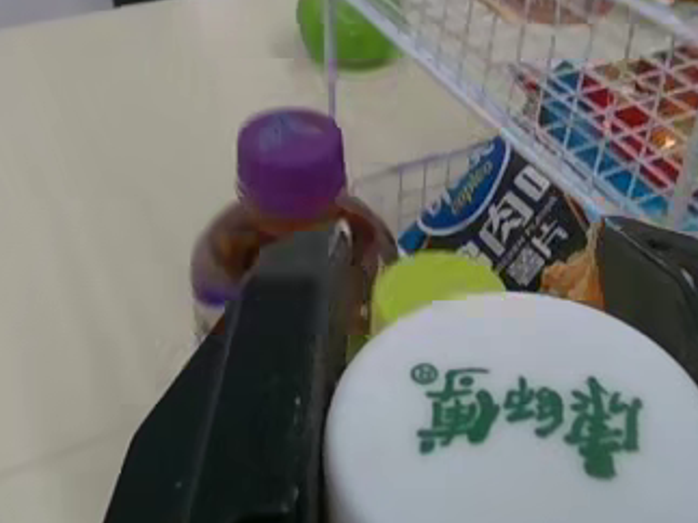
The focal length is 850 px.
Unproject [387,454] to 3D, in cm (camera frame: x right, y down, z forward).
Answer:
(0.3, 1.4, 6.5)

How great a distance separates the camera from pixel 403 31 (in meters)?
0.278

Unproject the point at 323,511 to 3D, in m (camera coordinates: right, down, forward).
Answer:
(-0.002, 0.019, 0.067)

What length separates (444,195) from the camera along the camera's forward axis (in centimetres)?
34.1

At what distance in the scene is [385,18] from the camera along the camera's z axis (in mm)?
285

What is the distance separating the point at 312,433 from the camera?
2.58 inches

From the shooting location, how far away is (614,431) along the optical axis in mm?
65

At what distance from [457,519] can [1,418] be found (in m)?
0.331

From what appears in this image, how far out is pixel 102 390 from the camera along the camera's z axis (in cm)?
36.6

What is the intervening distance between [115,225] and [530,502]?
0.406 meters

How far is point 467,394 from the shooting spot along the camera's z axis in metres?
0.069

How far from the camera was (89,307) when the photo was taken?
15.75 inches

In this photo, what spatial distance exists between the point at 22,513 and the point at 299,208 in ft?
0.574

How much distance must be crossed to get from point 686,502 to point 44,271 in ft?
1.298

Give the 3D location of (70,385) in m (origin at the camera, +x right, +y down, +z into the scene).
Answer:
(-0.115, 0.050, 0.367)

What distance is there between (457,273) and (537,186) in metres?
0.128

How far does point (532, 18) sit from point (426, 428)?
0.240 metres

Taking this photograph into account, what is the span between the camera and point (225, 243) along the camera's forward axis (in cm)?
24.6
